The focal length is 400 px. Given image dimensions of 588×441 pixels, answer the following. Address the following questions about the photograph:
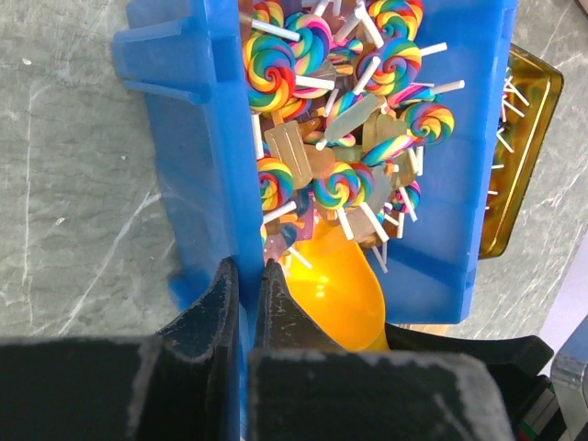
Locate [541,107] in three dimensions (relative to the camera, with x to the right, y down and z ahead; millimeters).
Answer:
(221, -101, 364)

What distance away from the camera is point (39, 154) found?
0.182 metres

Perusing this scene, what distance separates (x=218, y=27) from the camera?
0.106 m

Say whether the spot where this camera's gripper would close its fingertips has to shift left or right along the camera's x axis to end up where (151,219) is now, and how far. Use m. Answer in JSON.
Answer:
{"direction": "left", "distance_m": 0.069}

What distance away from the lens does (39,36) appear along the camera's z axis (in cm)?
16.8

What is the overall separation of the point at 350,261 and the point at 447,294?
6.8 centimetres

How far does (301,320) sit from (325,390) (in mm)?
58

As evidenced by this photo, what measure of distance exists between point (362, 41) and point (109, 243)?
169mm

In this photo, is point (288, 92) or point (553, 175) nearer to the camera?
point (288, 92)

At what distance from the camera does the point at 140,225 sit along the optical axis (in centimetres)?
22.3

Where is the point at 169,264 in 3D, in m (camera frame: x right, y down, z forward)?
(-0.077, 0.027, 0.243)

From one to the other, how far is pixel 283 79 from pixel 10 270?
0.163m

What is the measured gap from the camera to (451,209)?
23.8cm

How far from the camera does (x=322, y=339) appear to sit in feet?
0.259

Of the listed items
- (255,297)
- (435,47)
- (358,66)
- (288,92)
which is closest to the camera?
(255,297)

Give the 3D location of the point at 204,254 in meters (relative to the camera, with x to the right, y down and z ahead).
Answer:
(-0.046, 0.018, 0.202)

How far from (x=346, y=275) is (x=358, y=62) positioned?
0.121 metres

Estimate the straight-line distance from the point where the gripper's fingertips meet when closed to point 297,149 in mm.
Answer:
62

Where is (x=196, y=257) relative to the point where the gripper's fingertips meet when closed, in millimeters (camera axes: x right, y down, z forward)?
(-40, 2, 65)

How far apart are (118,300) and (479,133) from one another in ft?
0.735

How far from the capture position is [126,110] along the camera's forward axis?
0.655 ft

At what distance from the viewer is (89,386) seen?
0.101 feet

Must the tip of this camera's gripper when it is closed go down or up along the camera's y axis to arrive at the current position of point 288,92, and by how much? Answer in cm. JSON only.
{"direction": "up", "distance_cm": 7.1}

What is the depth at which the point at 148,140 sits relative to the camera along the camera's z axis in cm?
21.1

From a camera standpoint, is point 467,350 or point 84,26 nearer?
point 84,26

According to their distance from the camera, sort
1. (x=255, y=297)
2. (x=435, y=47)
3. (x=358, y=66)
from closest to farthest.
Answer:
(x=255, y=297)
(x=358, y=66)
(x=435, y=47)

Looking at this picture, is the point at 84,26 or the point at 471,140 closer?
the point at 84,26
